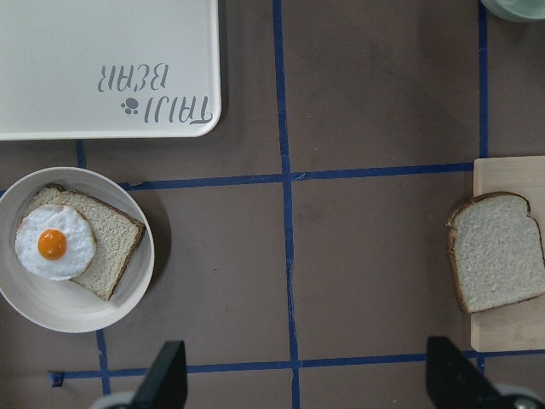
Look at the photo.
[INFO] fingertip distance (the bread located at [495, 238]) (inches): 15.2
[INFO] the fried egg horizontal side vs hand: left
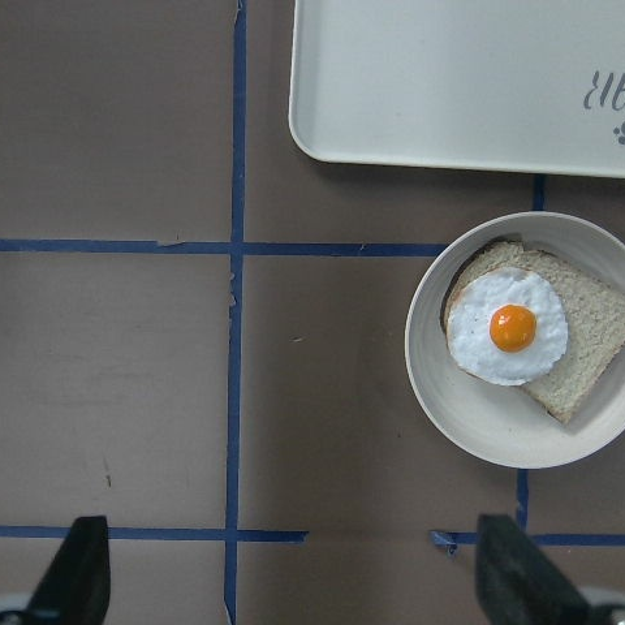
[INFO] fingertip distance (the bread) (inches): 16.1
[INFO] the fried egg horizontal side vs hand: right
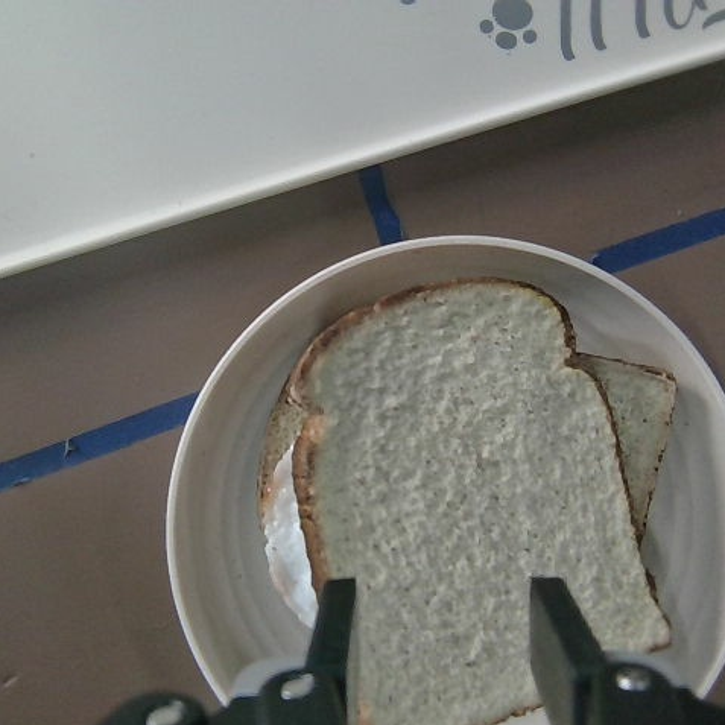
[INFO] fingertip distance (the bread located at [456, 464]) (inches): 2.7
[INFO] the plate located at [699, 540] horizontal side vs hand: right
